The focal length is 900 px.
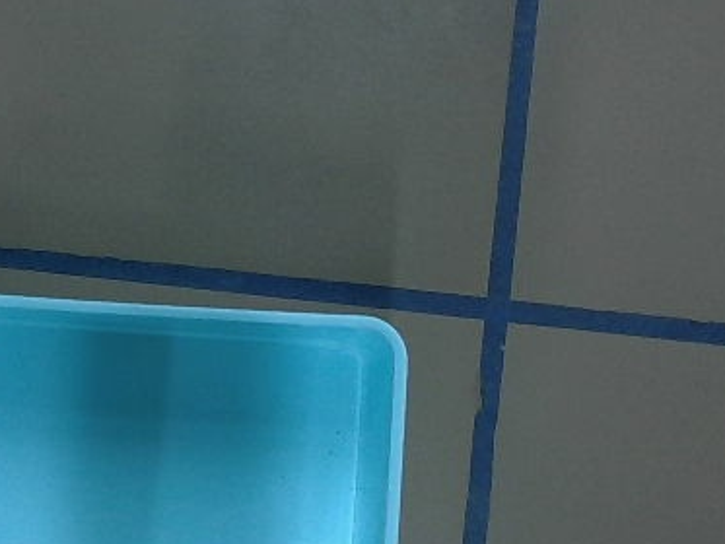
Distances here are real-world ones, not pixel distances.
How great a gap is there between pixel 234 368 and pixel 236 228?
65mm

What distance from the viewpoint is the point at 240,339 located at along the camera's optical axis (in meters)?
0.410

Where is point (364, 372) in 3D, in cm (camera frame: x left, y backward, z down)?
(-0.1, -40.9, 4.5)

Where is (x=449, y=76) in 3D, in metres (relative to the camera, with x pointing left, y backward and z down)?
(-0.041, -0.427, -0.092)

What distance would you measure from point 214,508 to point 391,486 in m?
0.129

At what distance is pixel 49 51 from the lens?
16.51 inches

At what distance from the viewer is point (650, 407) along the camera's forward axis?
0.420m

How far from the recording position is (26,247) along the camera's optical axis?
1.353 feet

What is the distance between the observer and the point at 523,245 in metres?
0.423

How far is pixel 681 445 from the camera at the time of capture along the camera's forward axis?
420 mm

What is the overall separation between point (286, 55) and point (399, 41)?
5.4 cm

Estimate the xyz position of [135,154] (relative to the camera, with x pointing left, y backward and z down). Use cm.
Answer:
(10.7, -41.8, -5.6)

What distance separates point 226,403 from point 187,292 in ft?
0.179

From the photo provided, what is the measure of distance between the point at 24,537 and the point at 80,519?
0.027m

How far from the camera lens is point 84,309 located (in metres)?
0.308

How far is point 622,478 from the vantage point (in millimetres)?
417

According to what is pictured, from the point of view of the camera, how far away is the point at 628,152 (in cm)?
42.8

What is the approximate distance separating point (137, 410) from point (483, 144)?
203 mm
